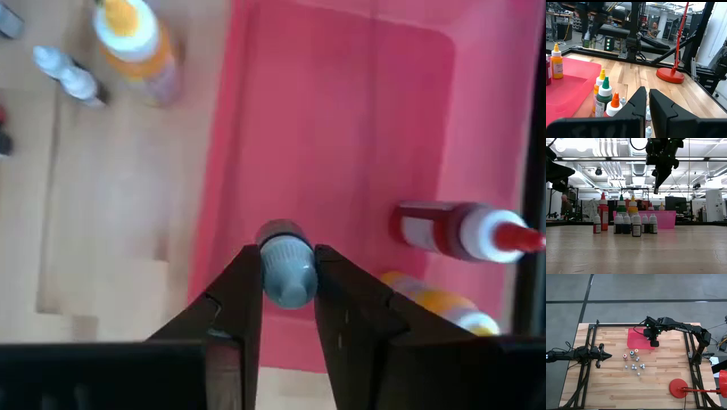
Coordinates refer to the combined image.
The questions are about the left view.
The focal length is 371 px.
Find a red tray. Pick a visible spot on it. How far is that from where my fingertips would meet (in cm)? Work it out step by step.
Where the fingertips would meet: pixel (294, 268), depth ≈ 10.9 cm
Red tray: pixel (353, 126), depth ≈ 27.9 cm
Ahead = object depth - fingertip depth = 27.9 - 10.9 = 17.0 cm
Right of the fingertips ≈ 6.1 cm
Down from the fingertips ≈ -7.8 cm
Straight-line distance = √(ahead² + right² + down²) = √(17.0² + 6.1² + (-7.8)²) = 19.7 cm
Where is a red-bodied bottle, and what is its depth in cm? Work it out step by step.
Pixel: (460, 231)
Opposite edges: (469, 261), (472, 202)
Size in the image = √((472 - 469)² + (261 - 202)²) = 59 px
True size ≈ 3.2 cm
Distance = focal length × true size / size in the image = 371 × 3.2 / 59 = 20.1 cm
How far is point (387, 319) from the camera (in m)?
0.065
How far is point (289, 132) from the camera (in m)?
0.275
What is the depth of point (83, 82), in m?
0.224
